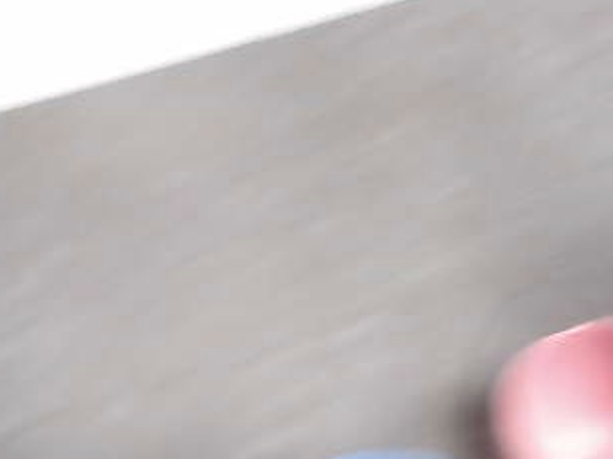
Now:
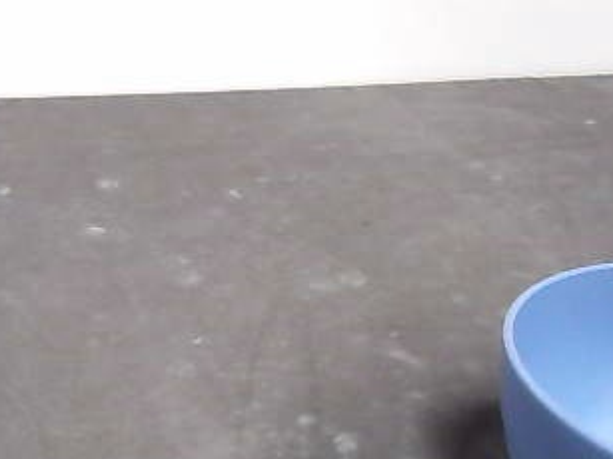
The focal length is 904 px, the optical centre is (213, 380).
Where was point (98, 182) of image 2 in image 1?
out of view
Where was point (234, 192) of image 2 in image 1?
[15, 292]
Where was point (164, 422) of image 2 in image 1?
out of view
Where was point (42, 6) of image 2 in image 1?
out of view
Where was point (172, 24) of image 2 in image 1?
out of view
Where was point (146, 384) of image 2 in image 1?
out of view
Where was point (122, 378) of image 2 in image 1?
out of view
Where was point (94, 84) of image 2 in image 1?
out of view
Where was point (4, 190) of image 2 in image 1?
out of view
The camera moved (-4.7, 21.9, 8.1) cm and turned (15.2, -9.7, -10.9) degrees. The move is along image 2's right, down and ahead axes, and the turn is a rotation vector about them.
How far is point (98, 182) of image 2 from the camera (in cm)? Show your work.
Match in image 1: out of view, so can't triangulate
Depth by eye ≈ 59.4 cm
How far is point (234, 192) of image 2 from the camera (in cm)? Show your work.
Match in image 1: (15, 292)
Lens distortion: small
Without the rotation = (15, 292) rotated by (-15.2, 9.7, 10.9) degrees = (167, 511)
Shift in y = 511 − 192 = 319 px
Pixels from centre = 511 − 380 = 131 px
Depth = (focal length × move down − pixels from centre × move ahead) / shift = (904 × 21.9 − 131 × 8.1) / 319 = (19797.6 − 1061.1) / 319 = 18736.5 / 319 = 58.7 cm
